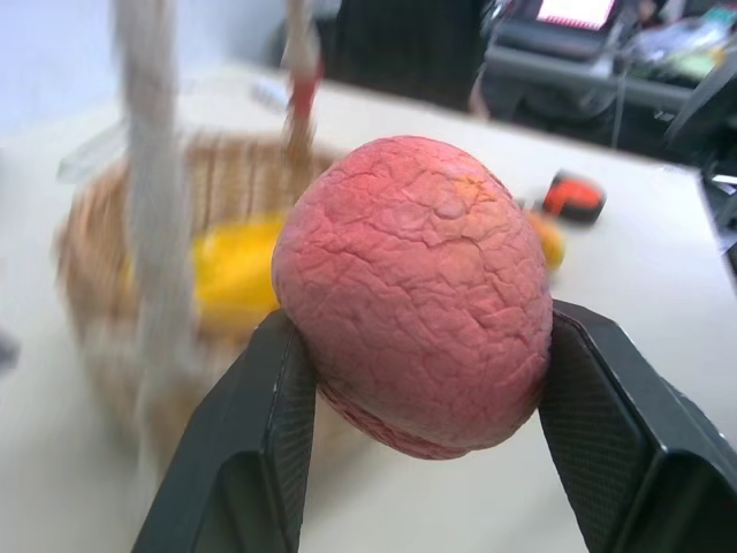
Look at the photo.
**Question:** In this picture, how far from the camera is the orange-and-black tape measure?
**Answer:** around 50.7 cm

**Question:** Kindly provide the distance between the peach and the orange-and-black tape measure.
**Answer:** around 49.6 cm

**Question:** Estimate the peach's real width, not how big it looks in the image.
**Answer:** around 4.6 cm

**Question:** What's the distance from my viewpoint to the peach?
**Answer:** around 7.3 cm

